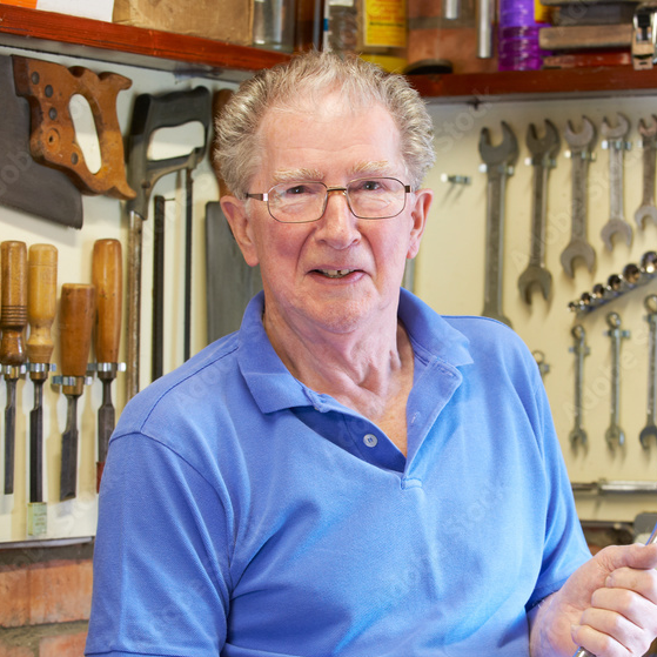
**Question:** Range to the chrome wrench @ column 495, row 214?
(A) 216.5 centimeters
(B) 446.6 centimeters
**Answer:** (A) 216.5 centimeters

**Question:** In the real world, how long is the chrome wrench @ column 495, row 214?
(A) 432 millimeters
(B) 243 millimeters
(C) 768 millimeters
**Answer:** (B) 243 millimeters

